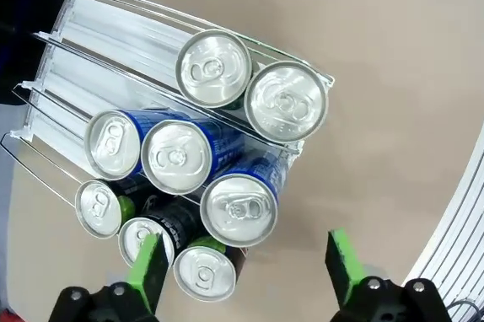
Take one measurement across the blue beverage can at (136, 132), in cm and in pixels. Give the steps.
Actual size ~ 4.6 cm
Endpoints: (135, 110), (138, 172)
Size in the image = sqrt((138 - 135)**2 + (172 - 110)**2) = 62 px
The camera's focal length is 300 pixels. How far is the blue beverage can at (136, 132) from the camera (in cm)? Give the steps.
Depth = focal length * actual size / size in the image = 300 * 4.6 / 62 = 22.3 cm
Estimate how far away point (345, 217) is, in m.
0.33
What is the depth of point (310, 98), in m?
0.18
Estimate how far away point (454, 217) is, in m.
0.43
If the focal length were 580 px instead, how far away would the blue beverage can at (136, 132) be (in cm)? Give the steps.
Depth = focal length * actual size / size in the image = 580 * 4.6 / 62 = 43.0 cm
